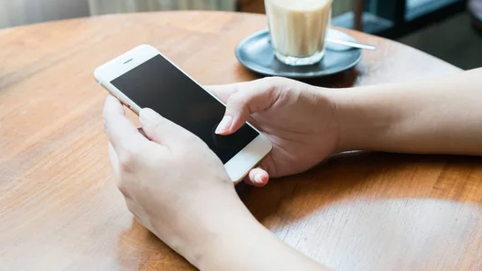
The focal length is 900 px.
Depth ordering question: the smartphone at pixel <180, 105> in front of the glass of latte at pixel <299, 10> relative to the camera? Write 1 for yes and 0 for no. 1
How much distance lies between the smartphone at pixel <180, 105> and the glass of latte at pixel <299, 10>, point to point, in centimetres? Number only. 18.7
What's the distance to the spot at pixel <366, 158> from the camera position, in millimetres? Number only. 717
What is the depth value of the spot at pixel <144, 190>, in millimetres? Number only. 626
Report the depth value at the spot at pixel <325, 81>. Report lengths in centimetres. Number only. 82.2
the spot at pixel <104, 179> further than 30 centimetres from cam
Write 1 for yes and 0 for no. 1
